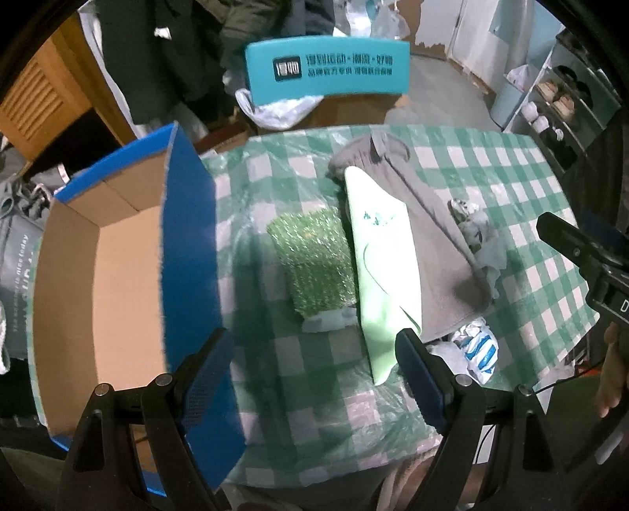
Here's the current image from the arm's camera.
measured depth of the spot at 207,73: 35.8cm.
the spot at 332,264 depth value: 23.0cm.
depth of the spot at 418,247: 19.8cm.
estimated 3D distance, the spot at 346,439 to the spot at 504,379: 19.2cm.
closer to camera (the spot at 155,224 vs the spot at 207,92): The spot at 155,224.
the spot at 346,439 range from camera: 18.1cm.
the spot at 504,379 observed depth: 18.8cm.
